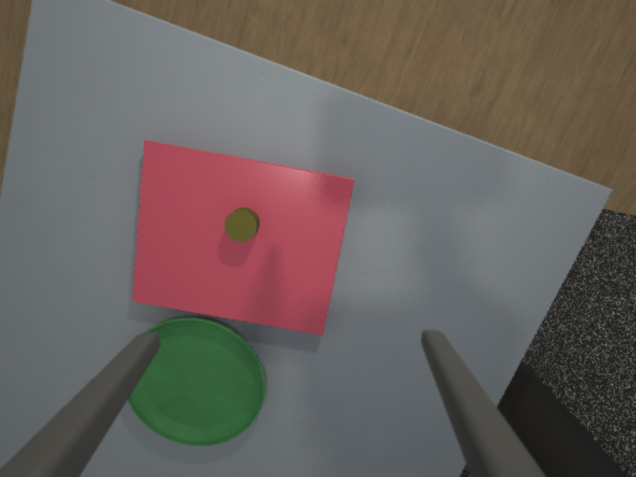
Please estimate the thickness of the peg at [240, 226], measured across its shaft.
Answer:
Roughly 2.7 cm.
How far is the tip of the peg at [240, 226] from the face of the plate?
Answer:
Roughly 1.5 cm.
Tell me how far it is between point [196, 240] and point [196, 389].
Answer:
Roughly 15.9 cm.
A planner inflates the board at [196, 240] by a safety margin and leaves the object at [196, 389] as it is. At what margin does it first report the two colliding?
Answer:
Roughly 0.5 cm.
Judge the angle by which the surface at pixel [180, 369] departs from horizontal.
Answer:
Roughly 0°.
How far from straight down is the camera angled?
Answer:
Roughly 13°.
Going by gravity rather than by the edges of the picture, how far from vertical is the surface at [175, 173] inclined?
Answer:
Roughly 90°.
